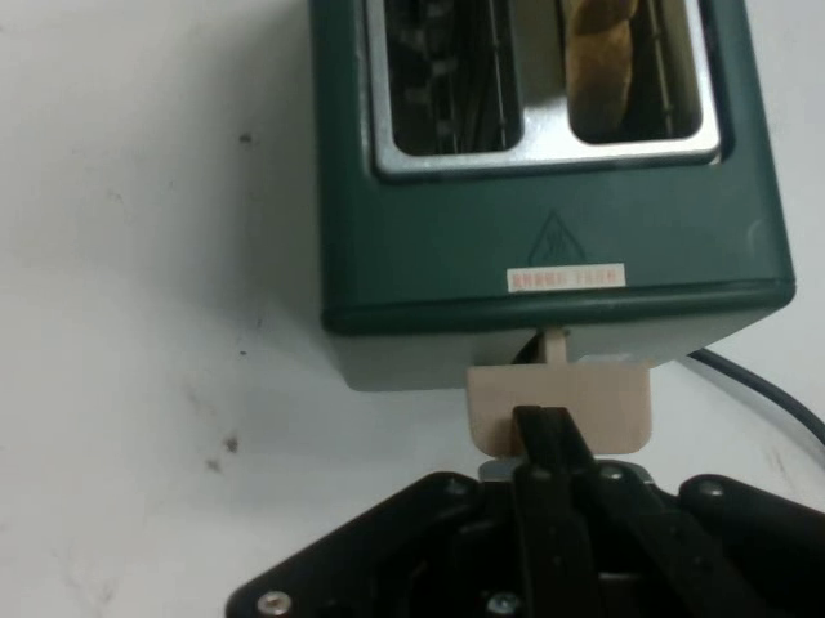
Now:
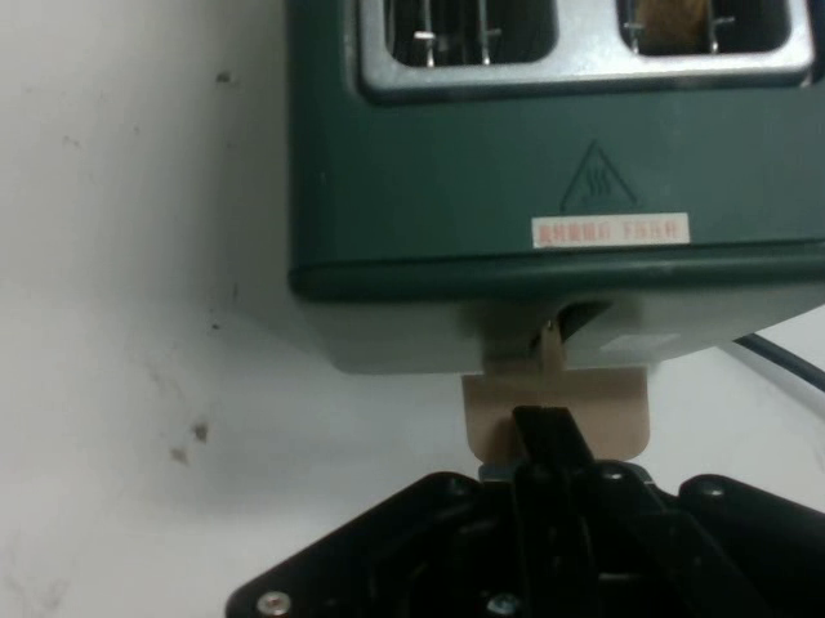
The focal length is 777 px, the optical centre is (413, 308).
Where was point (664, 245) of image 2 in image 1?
[606, 287]
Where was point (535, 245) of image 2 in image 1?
[509, 289]
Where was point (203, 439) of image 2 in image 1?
[233, 451]
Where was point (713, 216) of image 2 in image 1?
[644, 266]
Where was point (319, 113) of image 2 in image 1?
[343, 192]
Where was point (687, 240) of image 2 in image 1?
[624, 283]
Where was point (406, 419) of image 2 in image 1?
[409, 429]
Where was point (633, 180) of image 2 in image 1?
[583, 239]
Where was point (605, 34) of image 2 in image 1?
[560, 128]
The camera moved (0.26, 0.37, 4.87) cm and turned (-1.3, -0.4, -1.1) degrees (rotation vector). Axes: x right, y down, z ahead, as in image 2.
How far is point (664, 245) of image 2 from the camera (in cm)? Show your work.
In image 1: (606, 287)
Lens distortion: small
Corrected for the turn = (606, 287) rotated by (1.3, 0.4, 1.1) degrees = (612, 273)
Parallax in x = 612 - 664 = -52 px
Pixels from centre = 612 - 413 = 199 px
Depth = (focal length · move right - pixels from centre · move ahead) / parallax = (777 · 0.26 - 199 · 4.87) / (-52) = (202.02 - 969.13) / (-52) = -767.11 / (-52) = 14.8 cm
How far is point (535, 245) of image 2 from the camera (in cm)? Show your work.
In image 1: (509, 289)
Lens distortion: small
Corrected for the turn = (509, 289) rotated by (1.3, 0.4, 1.1) degrees = (515, 273)
Parallax in y = 273 - 245 = 28 px
Pixels from centre = 273 - 308 = -35 px
Depth = (focal length · move down - pixels from centre · move ahead) / parallax = (777 · 0.37 - (-35) · 4.87) / 28 = (287.49 - (-170.45)) / 28 = 457.94 / 28 = 16.4 cm
